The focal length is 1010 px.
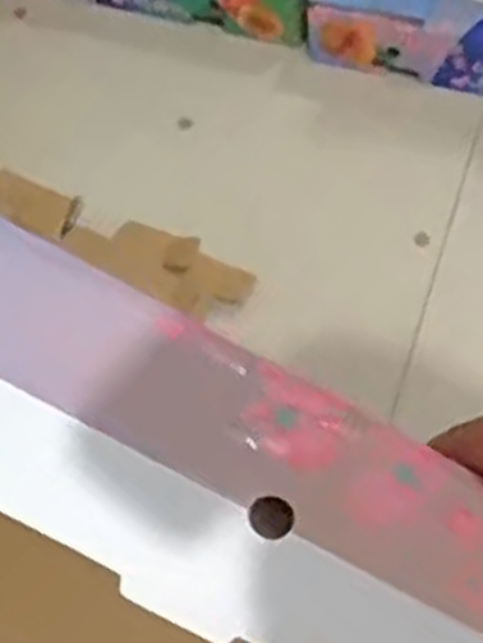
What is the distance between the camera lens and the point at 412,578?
1.049 feet

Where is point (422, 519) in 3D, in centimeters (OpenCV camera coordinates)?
(6.0, 6.6, 32.9)

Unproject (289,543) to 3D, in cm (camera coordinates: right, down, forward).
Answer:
(1.5, 7.2, 32.1)

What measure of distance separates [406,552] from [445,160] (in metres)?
0.85

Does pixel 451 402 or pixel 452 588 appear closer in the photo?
pixel 452 588

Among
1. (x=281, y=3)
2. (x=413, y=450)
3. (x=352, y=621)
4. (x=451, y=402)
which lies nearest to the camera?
(x=352, y=621)

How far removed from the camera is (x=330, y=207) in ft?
3.64

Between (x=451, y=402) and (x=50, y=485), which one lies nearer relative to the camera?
(x=50, y=485)

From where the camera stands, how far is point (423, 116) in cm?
113.4

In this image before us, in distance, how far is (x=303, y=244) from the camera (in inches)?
43.72

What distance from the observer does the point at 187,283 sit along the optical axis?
1.02 metres

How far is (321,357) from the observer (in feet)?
3.27

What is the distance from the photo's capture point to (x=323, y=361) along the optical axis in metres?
0.99

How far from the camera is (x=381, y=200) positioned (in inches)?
43.19

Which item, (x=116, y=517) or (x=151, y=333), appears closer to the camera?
(x=116, y=517)

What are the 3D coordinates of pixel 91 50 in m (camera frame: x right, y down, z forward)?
(-0.172, -0.313, 1.215)

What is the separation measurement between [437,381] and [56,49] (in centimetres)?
61.1

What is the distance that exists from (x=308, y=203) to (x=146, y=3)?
0.33 meters

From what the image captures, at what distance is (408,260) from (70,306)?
2.483 ft

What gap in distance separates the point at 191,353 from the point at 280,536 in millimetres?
71

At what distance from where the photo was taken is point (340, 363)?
39.09 inches

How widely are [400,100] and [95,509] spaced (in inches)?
35.54

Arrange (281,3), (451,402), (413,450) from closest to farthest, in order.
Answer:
(413,450)
(451,402)
(281,3)
